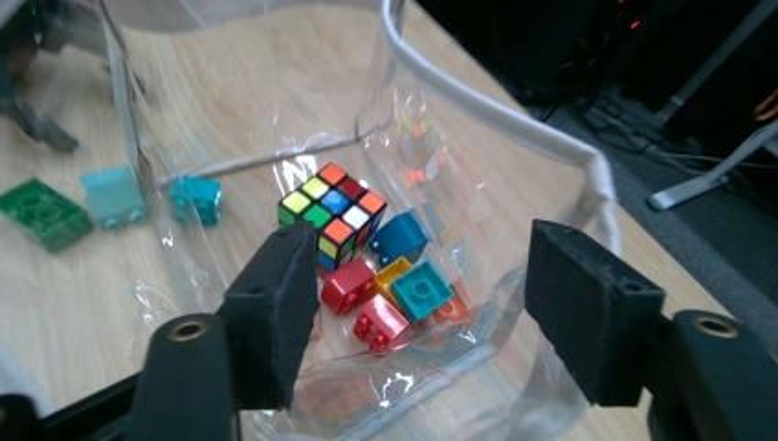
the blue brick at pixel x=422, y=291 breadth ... 3 centimeters.
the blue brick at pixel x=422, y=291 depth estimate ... 28 centimeters.
